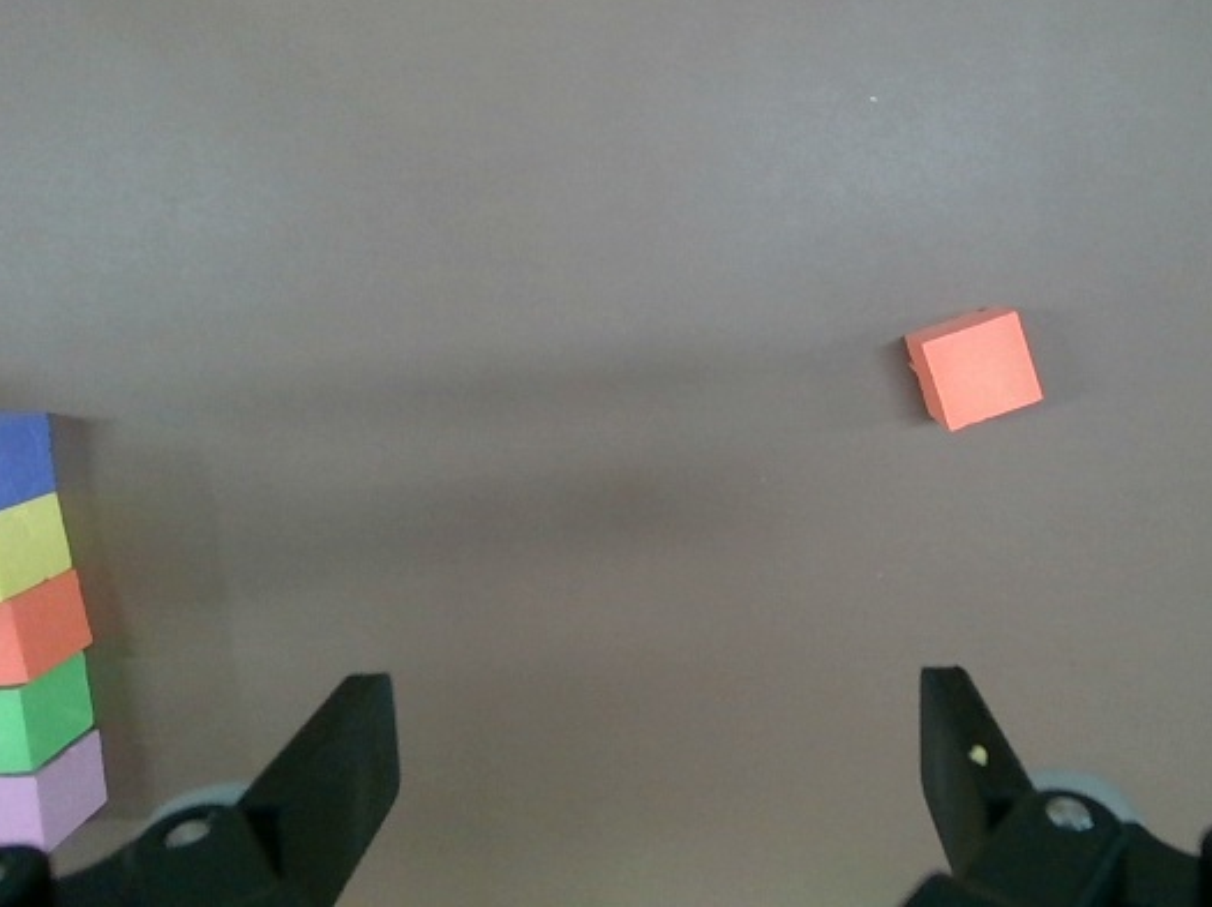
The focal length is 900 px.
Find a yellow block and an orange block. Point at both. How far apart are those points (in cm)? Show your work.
Yellow block: at (24, 550), depth ≈ 60.7 cm
Orange block: at (973, 358), depth ≈ 55.3 cm
Gap across the image ≈ 64.8 cm
Depth gap = 60.7 − 55.3 = 5.4 cm
Distance = √(gap across the image² + depth gap²) = √(64.8² + 5.4²) = 65.0 cm
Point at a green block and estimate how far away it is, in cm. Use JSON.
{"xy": [33, 721], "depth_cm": 60.7}
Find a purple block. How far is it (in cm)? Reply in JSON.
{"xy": [38, 808], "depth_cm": 60.8}
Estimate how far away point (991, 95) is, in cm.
59.0
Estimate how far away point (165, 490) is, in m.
0.64
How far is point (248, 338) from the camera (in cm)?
62.4
